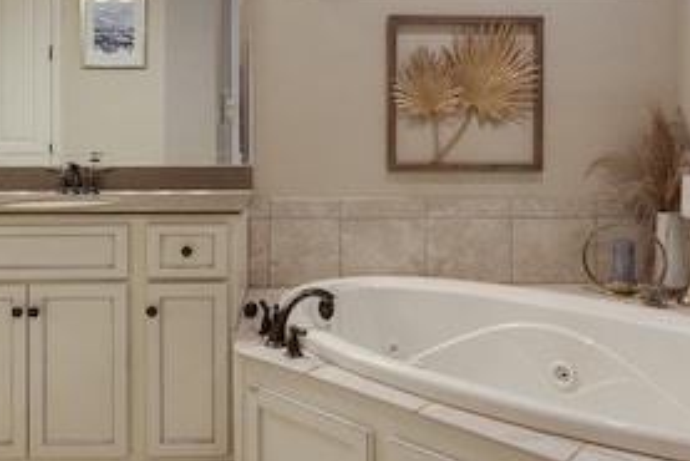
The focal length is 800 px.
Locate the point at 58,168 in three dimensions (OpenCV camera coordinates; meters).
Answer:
(-1.06, -0.23, 2.92)

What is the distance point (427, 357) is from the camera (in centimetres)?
273

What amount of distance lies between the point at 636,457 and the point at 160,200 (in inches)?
65.6

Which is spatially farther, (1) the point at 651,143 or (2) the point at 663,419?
(1) the point at 651,143

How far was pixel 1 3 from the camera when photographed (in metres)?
2.82

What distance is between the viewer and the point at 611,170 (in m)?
2.99

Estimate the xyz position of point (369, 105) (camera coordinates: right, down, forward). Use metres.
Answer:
(0.09, -0.46, 2.93)

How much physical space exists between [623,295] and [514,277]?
391mm

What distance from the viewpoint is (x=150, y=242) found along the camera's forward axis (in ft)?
8.43

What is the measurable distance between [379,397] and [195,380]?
897 millimetres

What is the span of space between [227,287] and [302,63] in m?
0.87

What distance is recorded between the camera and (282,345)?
2.29 metres

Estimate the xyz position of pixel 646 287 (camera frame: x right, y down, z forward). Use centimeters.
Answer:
(101, 18, 279)

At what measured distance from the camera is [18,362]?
2586 mm

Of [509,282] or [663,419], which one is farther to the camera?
[509,282]

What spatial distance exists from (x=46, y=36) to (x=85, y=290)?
98cm

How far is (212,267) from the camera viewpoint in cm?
260

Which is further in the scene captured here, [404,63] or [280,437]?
[404,63]

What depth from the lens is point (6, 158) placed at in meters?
2.90

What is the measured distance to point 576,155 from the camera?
2.98 m

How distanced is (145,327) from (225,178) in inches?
25.7
